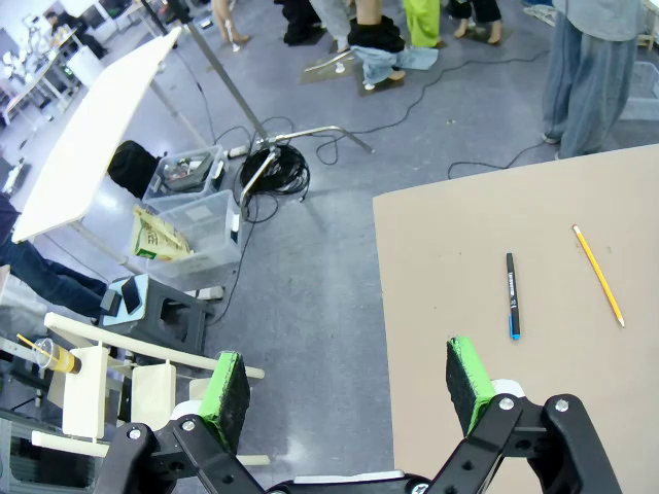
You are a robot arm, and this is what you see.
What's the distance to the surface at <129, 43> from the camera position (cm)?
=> Approx. 425.0 cm.
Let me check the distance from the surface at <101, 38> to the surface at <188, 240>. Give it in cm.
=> Approx. 504.8 cm.
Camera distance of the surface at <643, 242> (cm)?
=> Approx. 44.5 cm.
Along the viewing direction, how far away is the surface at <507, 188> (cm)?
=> Approx. 57.5 cm.
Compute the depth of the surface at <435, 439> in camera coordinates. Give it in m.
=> Approx. 0.438 m.
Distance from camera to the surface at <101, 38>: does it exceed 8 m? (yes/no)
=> No.
